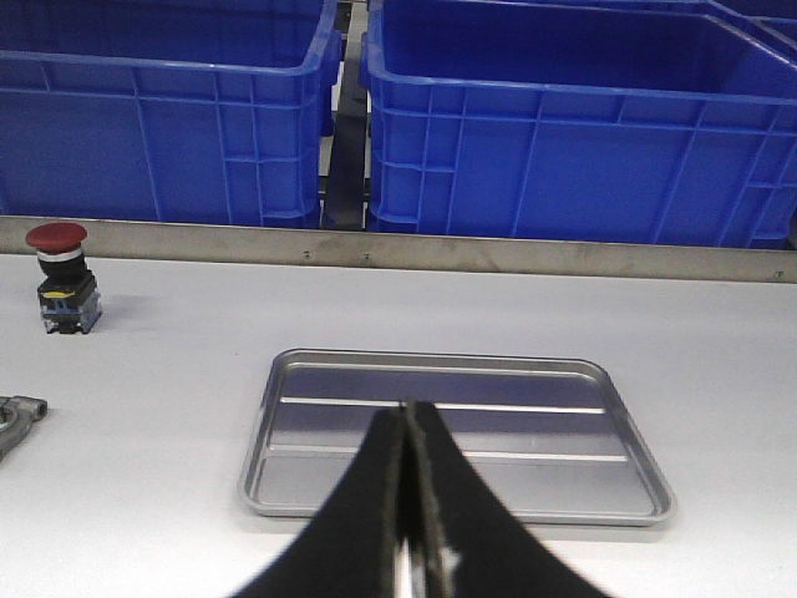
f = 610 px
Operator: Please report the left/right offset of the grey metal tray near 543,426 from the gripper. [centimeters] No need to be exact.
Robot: About 9 cm to the right, I think.
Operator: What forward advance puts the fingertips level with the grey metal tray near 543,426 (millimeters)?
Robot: The grey metal tray near 543,426: 243 mm.
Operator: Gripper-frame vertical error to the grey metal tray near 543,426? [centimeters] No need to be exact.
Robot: It's 15 cm down in the gripper's frame.
